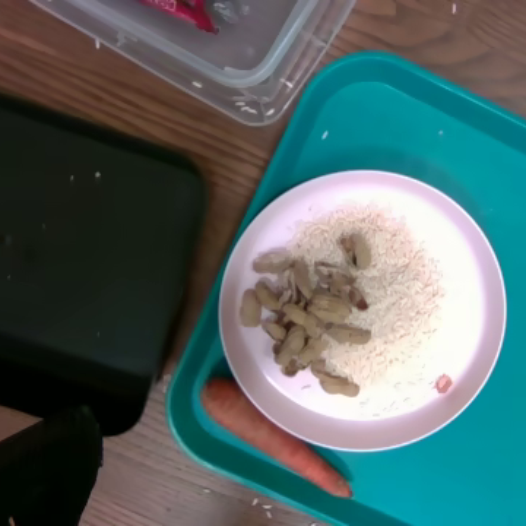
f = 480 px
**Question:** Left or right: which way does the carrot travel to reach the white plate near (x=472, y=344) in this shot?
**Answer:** right

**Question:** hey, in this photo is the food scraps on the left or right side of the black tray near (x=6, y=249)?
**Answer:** right

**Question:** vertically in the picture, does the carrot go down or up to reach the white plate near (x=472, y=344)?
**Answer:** up

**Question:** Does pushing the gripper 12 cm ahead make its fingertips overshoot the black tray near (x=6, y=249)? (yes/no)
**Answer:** no

